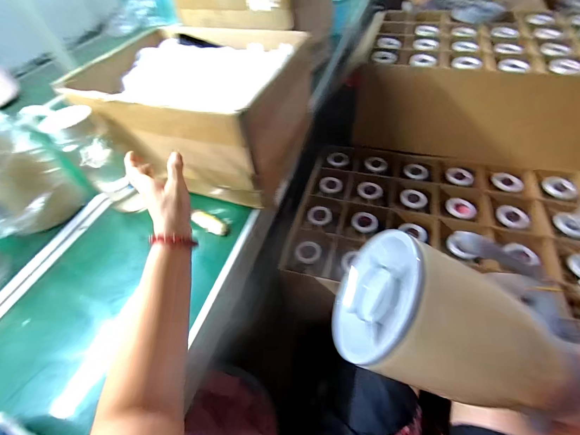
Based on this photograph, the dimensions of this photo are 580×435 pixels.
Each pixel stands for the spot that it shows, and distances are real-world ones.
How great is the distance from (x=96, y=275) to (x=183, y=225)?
1.240ft

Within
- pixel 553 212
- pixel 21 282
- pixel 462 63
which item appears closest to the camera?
pixel 21 282

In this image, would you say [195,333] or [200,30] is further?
[200,30]

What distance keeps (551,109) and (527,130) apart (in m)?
0.06

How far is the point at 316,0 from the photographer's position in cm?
77.7

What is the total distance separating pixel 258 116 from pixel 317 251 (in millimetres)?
336

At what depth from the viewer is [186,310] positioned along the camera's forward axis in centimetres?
33.2

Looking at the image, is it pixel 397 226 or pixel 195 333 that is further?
pixel 397 226

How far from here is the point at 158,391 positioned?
0.28 m

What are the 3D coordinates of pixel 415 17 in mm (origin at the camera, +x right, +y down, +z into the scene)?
(450, -716, 934)

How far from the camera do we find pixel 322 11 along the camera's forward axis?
0.81 meters

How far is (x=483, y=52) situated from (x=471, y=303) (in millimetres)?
806

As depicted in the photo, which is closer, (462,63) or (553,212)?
(553,212)

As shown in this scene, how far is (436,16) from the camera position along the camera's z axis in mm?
900

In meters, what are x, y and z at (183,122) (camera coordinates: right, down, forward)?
(-0.159, -0.141, 0.388)

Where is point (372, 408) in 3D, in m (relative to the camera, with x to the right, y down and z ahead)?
(0.124, 0.287, 0.392)

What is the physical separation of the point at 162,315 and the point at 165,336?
24mm

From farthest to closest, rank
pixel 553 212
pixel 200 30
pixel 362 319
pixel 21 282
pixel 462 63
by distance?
pixel 462 63 → pixel 553 212 → pixel 200 30 → pixel 21 282 → pixel 362 319

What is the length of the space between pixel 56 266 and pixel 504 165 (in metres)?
1.15

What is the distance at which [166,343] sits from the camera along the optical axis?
11.84 inches

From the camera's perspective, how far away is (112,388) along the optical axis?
26.5 cm

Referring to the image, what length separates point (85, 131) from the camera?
44.4 centimetres

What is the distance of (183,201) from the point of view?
34.6 centimetres
